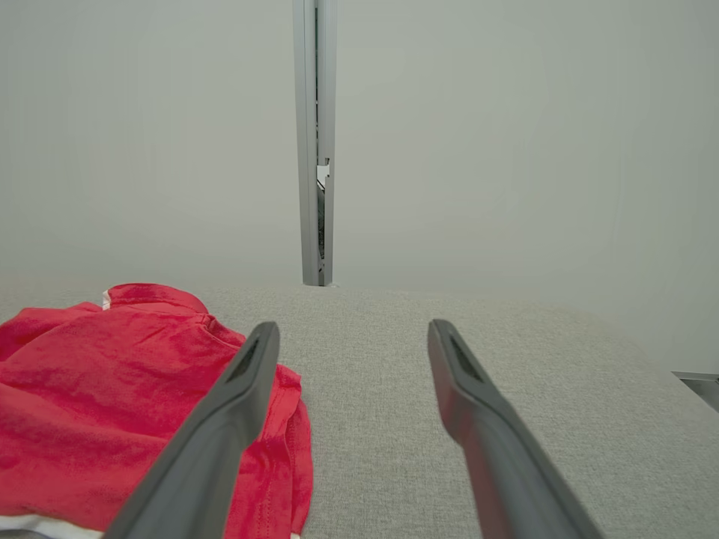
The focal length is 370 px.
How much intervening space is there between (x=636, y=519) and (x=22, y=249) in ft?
3.704

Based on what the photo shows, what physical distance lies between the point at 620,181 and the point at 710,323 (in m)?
0.424

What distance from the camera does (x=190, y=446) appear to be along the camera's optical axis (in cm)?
6.3

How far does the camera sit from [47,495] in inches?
7.07

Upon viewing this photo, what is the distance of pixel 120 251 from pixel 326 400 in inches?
29.08

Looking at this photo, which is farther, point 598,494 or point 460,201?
point 460,201

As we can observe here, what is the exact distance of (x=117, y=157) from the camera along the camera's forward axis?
28.93 inches

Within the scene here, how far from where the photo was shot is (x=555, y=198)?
0.749 meters

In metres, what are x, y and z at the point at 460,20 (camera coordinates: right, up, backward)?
(0.170, 0.418, -0.651)

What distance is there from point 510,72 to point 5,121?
0.968m

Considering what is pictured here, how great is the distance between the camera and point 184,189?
755 mm

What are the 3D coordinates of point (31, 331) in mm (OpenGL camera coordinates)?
(-254, -47, -270)

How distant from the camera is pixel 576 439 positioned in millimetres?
268

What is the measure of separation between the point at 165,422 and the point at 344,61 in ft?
2.164

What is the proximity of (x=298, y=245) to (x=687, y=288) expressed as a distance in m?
0.848

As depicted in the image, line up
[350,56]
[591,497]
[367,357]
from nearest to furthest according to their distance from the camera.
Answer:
[591,497]
[367,357]
[350,56]

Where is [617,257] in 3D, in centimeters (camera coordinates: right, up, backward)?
(54.0, 2.4, -78.3)

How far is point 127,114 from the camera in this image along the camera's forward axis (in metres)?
0.706

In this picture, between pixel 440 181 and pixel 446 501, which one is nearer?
pixel 446 501

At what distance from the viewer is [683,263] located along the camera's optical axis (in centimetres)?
77.8

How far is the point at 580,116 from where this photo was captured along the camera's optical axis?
2.275ft

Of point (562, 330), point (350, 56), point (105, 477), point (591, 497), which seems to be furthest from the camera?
point (350, 56)

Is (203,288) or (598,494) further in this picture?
(203,288)
